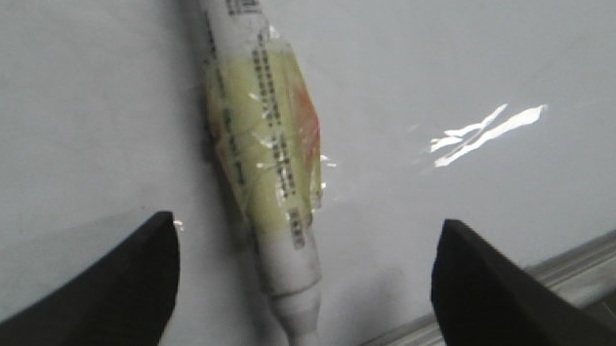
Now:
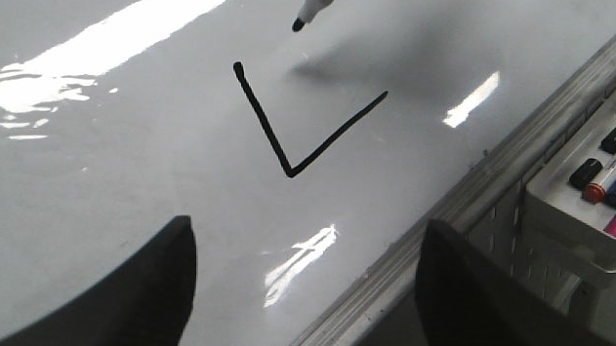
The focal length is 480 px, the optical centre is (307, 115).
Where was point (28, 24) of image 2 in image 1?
out of view
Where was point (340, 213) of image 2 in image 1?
[497, 193]
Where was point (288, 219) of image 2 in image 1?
[438, 173]
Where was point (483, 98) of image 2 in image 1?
out of view
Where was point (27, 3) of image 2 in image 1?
out of view
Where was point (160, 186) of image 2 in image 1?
[310, 64]
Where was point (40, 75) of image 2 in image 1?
out of view
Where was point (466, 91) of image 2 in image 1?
out of view
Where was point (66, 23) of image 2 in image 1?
out of view
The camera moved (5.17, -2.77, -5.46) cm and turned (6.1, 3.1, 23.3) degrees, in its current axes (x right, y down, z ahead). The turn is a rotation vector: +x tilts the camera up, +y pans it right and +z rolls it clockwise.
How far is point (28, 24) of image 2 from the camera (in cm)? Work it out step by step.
Same point in image 1: out of view, so can't triangulate
Depth by eye ≈ 20.4 cm
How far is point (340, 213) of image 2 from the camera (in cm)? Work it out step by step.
Same point in image 1: (497, 193)
Lens distortion: small
Without the rotation = (497, 193) rotated by (-6.1, -3.1, -23.3) degrees = (496, 166)
Disparity in x = 496 - 340 = 156 px
Pixels from centre = 496 - 307 = 189 px
Depth = (focal length × move right - pixels from centre × move ahead) / disparity = (480 × 5.17 - 189 × (-5.46)) / 156 = (2481.6 - (-1031.94)) / 156 = 3513.54 / 156 = 22.5 cm
